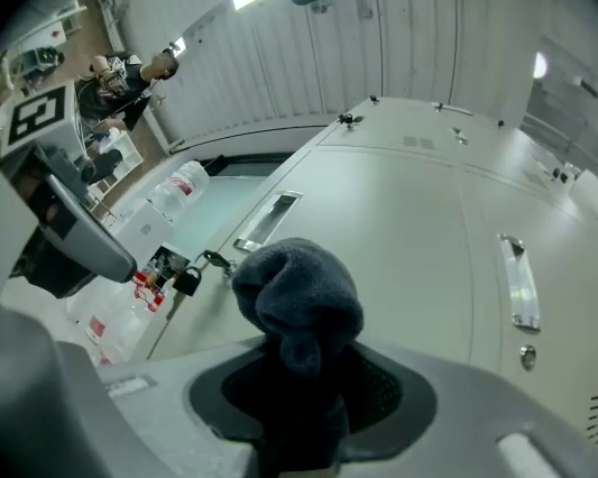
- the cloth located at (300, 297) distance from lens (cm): 6.7
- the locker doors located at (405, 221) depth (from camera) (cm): 16.2
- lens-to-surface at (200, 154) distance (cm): 318.3
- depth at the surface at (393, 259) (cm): 13.8
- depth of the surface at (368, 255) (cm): 14.7
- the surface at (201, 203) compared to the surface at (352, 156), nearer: surface at (352, 156)
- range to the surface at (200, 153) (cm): 316.0
